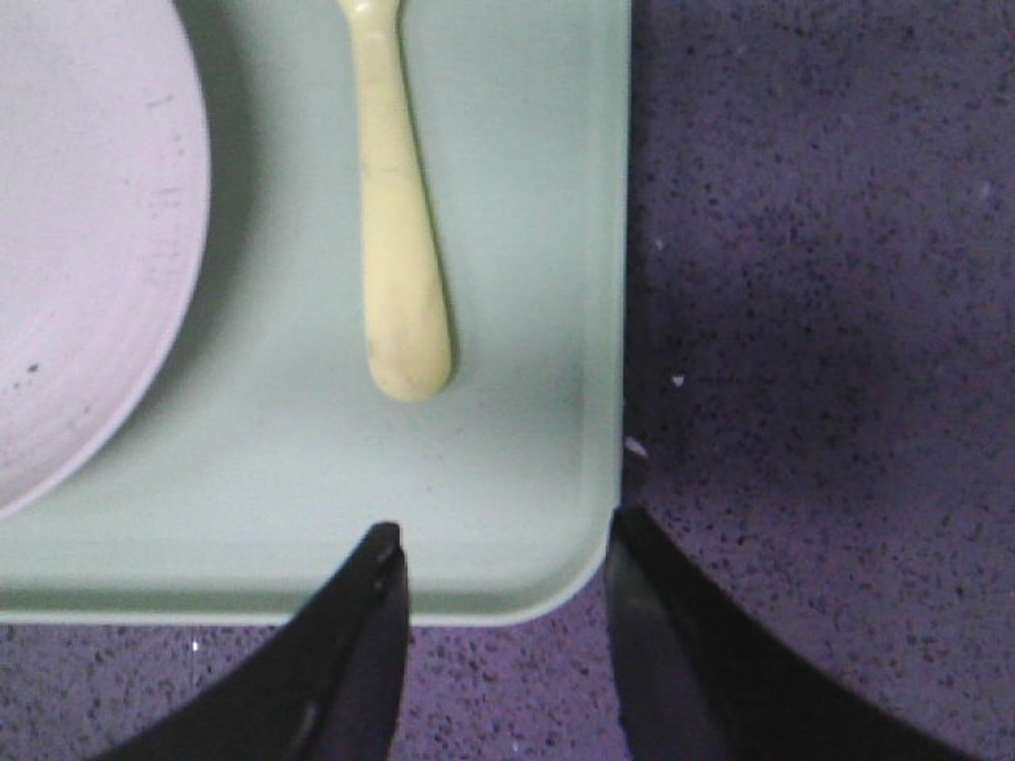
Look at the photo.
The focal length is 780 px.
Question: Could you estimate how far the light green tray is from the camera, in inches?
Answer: The depth is 8.5 inches.

